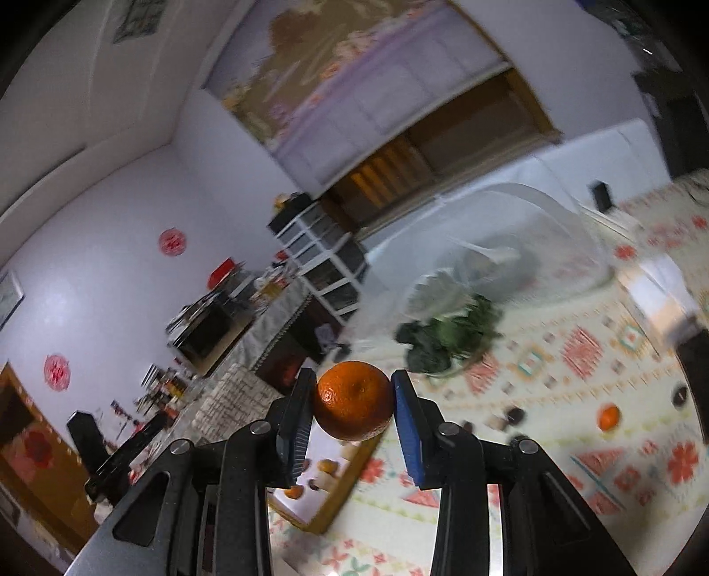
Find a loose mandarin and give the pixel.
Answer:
(609, 418)

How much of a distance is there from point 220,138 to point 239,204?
0.612 meters

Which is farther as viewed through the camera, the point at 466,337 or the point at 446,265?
the point at 446,265

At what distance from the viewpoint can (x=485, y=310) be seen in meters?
0.458

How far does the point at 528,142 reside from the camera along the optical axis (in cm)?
98.3

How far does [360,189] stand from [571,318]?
5.311 feet

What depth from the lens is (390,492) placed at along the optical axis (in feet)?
1.164

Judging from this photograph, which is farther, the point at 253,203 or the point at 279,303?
the point at 253,203

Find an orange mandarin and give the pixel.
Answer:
(353,401)

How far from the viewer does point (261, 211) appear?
79.41 inches

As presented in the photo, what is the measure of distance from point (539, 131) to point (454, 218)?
105.1 cm

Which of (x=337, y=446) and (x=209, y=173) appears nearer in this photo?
(x=337, y=446)

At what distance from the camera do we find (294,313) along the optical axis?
5.994ft

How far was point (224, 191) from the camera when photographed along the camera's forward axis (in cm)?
201.4

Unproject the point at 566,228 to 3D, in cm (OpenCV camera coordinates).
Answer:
(37.8, -13.7, 35.2)

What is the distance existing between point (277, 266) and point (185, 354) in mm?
994

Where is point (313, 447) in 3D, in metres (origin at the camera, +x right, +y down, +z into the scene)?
(-0.086, 0.322, 0.562)

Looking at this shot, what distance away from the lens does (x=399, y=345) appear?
66.7cm

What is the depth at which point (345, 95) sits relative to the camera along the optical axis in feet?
3.786
